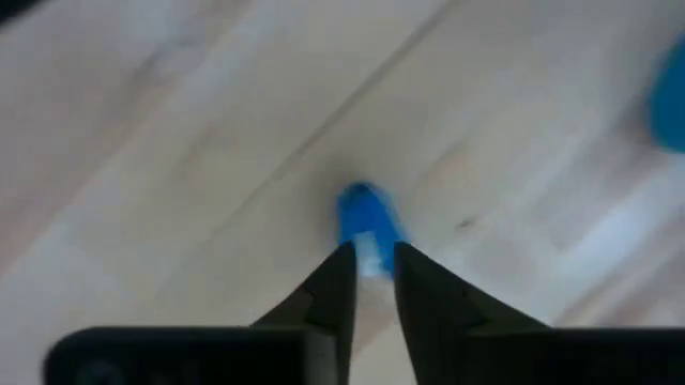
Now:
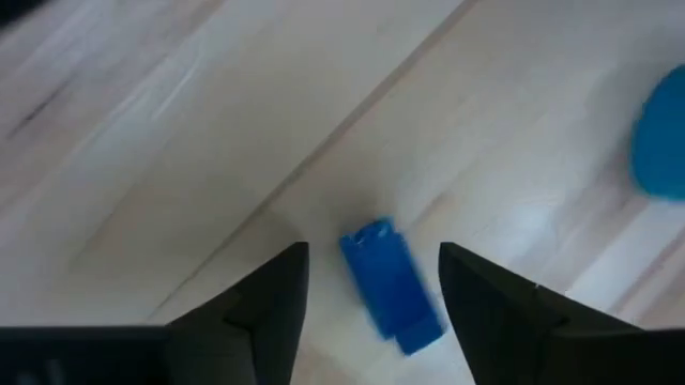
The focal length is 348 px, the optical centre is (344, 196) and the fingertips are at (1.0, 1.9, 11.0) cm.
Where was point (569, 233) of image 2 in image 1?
[583, 184]
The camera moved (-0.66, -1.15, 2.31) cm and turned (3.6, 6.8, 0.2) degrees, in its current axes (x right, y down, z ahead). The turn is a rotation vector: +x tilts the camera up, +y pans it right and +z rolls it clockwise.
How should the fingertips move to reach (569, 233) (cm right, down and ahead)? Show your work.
Match in image 1: (583, 184)
Lens distortion: small
With the camera's turn undone = (583, 184) rotated by (-3.6, -6.8, -0.2) degrees = (526, 205)
Disparity in x = 526 - 569 = -43 px
Pixels from centre = 526 - 344 = 182 px
Depth = (focal length * move right - pixels from centre * move ahead) / disparity = (348 * (-0.66) - 182 * 2.31) / (-43) = (-229.68 - 420.42) / (-43) = -650.1 / (-43) = 15.1 cm
Right of the camera = (x - centre x) * depth / focal length = (569 - 344) * 15.1 / 348 = 9.8 cm
Down from the camera = (y - centre y) * depth / focal length = (233 - 196) * 15.1 / 348 = 1.6 cm
Offset = (right, down, depth) - fingertips = (9.8, 1.6, 15.1) - (1.0, 1.9, 11.0) = (8.8, -0.3, 4.1) cm
Between the fingers? no
